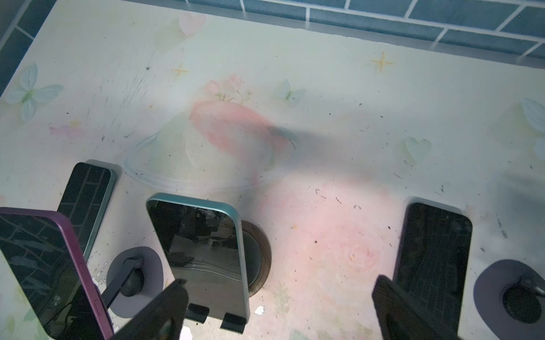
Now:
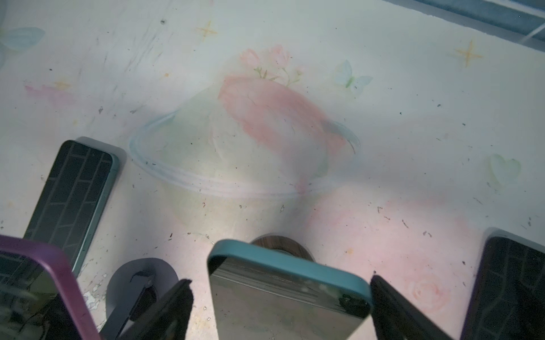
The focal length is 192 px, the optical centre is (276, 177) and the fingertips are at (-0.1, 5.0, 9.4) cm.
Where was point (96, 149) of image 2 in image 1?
[99, 167]
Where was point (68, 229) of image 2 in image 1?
[78, 228]
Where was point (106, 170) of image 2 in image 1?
[106, 181]
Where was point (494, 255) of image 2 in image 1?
[414, 219]
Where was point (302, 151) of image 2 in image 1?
[253, 151]
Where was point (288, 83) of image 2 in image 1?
[242, 101]
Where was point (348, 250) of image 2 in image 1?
[293, 226]
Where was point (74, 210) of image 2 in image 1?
[83, 214]
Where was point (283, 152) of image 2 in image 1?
[239, 154]
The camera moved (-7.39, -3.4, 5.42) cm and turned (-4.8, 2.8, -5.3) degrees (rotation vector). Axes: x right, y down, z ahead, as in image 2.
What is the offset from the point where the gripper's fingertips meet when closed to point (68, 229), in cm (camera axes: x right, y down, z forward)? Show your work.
Match in image 1: (78, 228)
Lens distortion: small
Without the rotation = (78, 228) rotated by (4.8, -2.8, 5.3) degrees = (58, 194)
Disparity in y = 194 - 229 = -35 px
Pixels from centre = 194 - 177 = 17 px
Depth = (focal length * move down - pixels from centre * move ahead) / disparity = (192 * (-3.4) - 17 * 5.42) / (-35) = (-652.8 - 92.14) / (-35) = -744.94 / (-35) = 21.3 cm
Right of the camera ~ -23.2 cm
Down from the camera ~ 5.3 cm
Offset = (right, down, depth) - fingertips = (-23.2, 5.3, 21.3) - (-0.1, 5.0, 9.4) = (-23.1, 0.3, 11.9) cm
If I closed now, would that point be between the fingertips? no
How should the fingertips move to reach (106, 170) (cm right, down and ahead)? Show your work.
Match in image 1: (106, 181)
Lens distortion: small
Without the rotation = (106, 181) rotated by (4.8, -2.8, 5.3) degrees = (89, 148)
Disparity in y = 148 - 170 = -22 px
Pixels from centre = 148 - 177 = -29 px
Depth = (focal length * move down - pixels from centre * move ahead) / disparity = (192 * (-3.4) - (-29) * 5.42) / (-22) = (-652.8 - (-157.18)) / (-22) = -495.62 / (-22) = 22.5 cm
Right of the camera ~ -20.1 cm
Down from the camera ~ -0.8 cm
Offset = (right, down, depth) - fingertips = (-20.1, -0.8, 22.5) - (-0.1, 5.0, 9.4) = (-20.0, -5.8, 13.1) cm
If I closed now, would that point be between the fingertips? no
